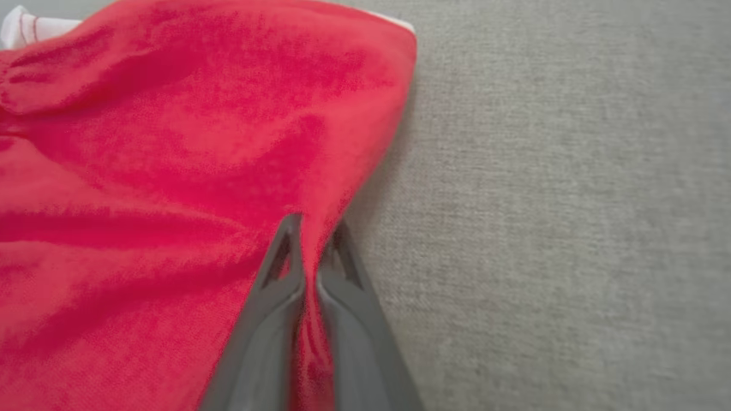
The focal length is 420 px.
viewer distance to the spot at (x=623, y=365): 9.0 cm
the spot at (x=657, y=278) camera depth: 10.0 cm
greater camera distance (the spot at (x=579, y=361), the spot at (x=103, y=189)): the spot at (x=103, y=189)
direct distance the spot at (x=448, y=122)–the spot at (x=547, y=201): 4.0 cm
